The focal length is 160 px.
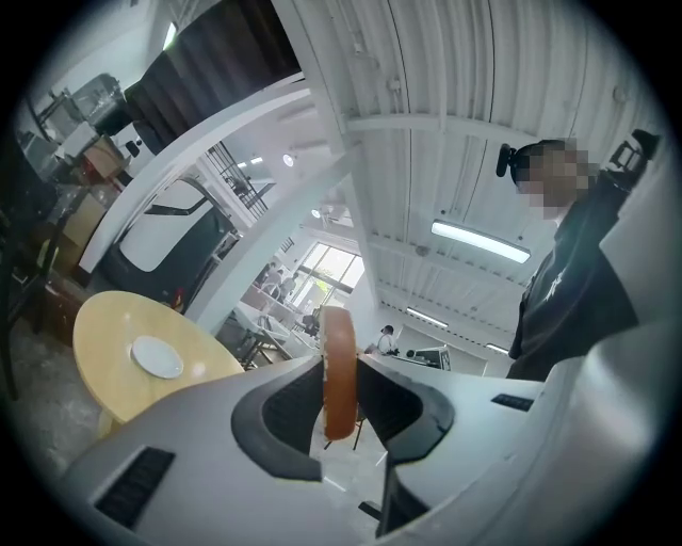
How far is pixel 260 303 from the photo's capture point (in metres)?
1.506

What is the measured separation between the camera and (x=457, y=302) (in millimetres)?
2936

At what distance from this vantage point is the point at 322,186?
1.349 meters

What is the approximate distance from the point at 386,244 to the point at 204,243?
7.911 feet

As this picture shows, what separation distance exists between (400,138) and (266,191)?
6451 mm

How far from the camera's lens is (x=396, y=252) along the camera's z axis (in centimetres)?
248.5

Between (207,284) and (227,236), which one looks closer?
(207,284)

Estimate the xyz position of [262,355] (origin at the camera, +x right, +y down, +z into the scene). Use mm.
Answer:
(-511, 536, 912)

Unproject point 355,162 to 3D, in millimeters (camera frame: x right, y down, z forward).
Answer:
(152, -1237, 1593)

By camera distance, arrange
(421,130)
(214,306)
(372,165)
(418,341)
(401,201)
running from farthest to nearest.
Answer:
(418,341)
(401,201)
(372,165)
(421,130)
(214,306)

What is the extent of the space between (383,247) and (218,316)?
2386 mm

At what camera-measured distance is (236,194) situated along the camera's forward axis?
4.997m

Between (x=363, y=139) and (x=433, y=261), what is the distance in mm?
1896

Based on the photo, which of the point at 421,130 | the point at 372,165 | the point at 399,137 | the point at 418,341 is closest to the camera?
the point at 421,130

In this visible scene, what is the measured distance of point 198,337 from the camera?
1.542ft

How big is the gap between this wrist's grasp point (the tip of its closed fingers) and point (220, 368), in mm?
580

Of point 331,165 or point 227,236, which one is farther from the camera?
point 331,165

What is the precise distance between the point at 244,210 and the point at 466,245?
6666 millimetres

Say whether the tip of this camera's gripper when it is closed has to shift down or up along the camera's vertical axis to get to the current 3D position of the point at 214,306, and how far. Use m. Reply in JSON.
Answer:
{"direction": "down", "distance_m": 0.170}

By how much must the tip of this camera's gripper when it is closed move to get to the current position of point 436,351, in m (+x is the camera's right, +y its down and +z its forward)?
(0.176, 0.100, 0.159)

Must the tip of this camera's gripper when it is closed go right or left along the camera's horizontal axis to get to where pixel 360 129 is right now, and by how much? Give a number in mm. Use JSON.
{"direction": "right", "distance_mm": 170}

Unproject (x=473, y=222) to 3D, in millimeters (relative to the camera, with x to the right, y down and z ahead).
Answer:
(1510, -580, 1496)

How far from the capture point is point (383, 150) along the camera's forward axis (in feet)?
4.731

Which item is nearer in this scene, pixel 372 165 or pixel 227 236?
pixel 227 236

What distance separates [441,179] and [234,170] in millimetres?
6615

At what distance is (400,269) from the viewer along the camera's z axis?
318.2cm

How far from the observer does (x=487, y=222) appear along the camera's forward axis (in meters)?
1.382
